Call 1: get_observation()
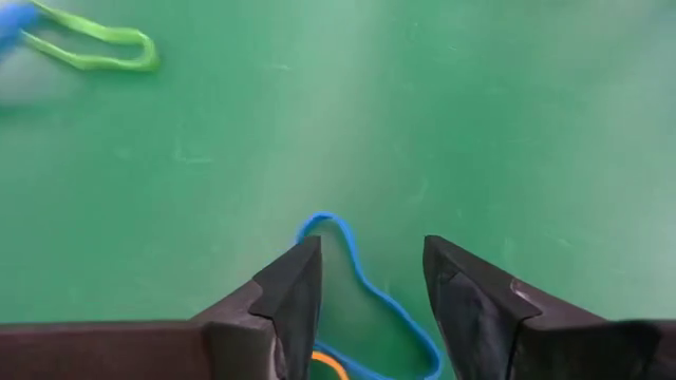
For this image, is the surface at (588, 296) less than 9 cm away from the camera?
no
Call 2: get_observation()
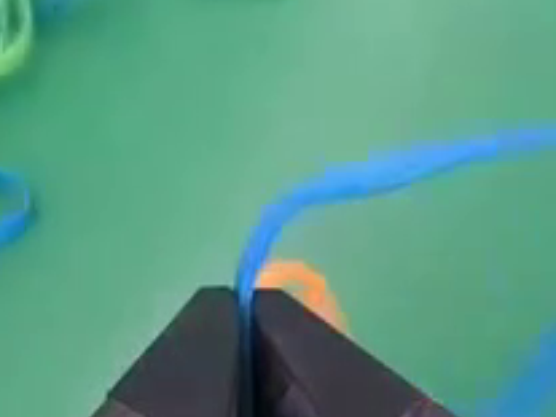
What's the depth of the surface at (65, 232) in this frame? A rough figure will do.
~25 cm
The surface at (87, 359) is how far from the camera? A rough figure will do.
~24 cm
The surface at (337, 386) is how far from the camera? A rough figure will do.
~8 cm
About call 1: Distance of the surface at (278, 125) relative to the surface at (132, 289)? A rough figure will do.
~9 cm
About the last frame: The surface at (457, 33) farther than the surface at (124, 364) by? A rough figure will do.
~4 cm
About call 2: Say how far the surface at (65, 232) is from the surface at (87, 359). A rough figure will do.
~4 cm
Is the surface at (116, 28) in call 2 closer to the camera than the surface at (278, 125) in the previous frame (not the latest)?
no
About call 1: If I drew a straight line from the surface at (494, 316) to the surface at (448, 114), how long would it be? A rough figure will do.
~12 cm
